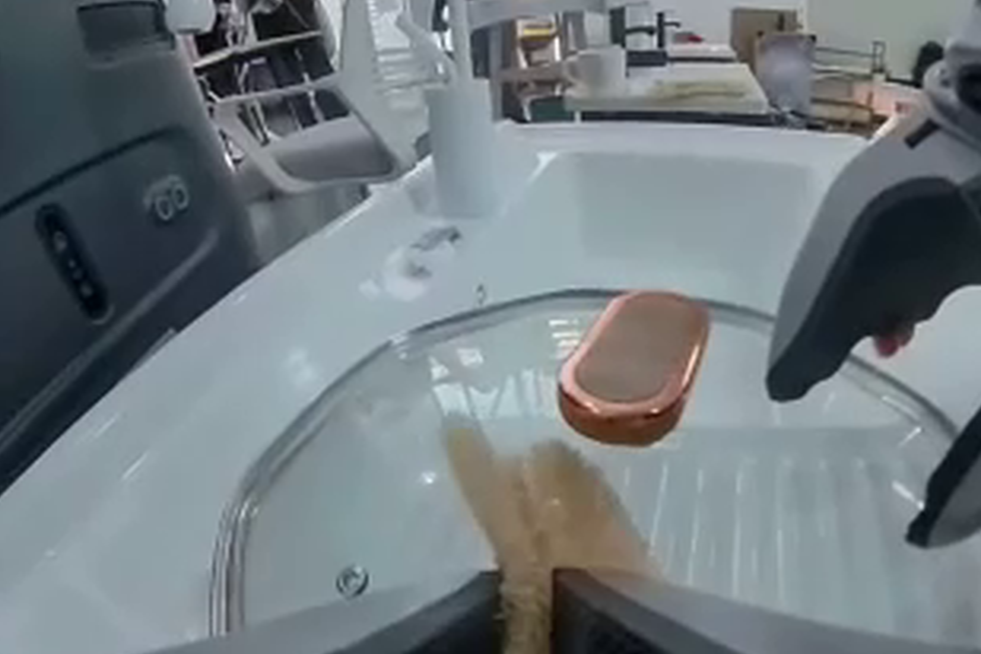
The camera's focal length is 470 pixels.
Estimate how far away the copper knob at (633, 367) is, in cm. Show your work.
Real size ≈ 3.6 cm
Endpoints: (576, 348), (693, 387)
Size in the image = √((693 − 576)² + (387 − 348)²) = 123 px
Distance = focal length × real size ÷ size in the image = 470 × 3.6 ÷ 123 = 13.8 cm
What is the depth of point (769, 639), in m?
0.062
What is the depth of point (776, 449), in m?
0.214
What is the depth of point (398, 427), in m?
0.235
